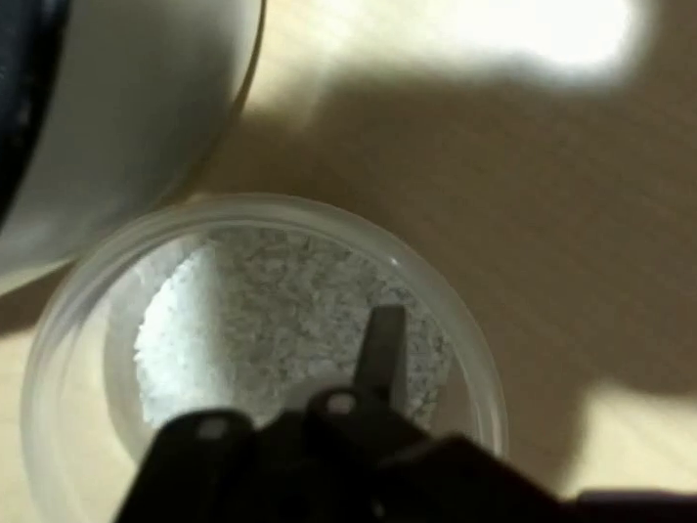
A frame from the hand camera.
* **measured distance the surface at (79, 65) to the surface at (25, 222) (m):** 0.031
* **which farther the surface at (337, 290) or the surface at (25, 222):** surface at (337, 290)
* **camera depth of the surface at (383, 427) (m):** 0.110
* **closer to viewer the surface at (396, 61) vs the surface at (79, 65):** surface at (79, 65)
